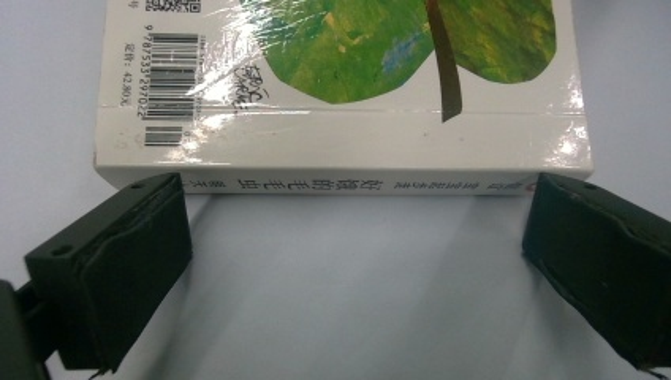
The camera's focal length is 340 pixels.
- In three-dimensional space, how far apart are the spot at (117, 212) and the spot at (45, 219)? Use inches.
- 2.2 inches
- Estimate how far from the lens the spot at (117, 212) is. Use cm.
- 6.5 centimeters
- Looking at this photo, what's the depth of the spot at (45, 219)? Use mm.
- 99 millimeters
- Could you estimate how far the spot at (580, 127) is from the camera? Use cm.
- 8.7 centimeters
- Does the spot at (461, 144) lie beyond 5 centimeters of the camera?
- Yes
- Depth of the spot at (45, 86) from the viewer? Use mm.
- 118 millimeters
